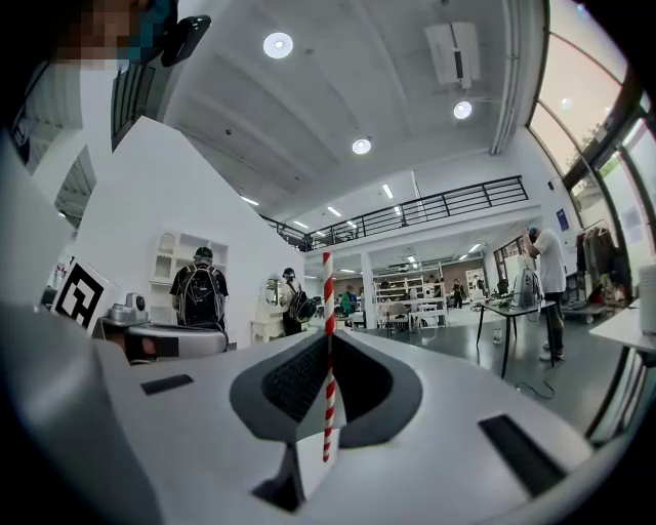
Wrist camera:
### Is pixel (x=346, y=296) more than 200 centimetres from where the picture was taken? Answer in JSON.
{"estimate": true}

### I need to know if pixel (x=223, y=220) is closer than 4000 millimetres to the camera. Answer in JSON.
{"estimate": true}

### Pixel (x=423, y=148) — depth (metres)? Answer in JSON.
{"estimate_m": 4.05}

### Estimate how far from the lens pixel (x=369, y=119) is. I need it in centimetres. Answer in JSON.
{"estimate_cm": 385}

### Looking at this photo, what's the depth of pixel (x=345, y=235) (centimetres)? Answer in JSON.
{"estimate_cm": 616}

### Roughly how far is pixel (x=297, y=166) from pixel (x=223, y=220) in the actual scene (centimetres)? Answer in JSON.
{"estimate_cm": 498}

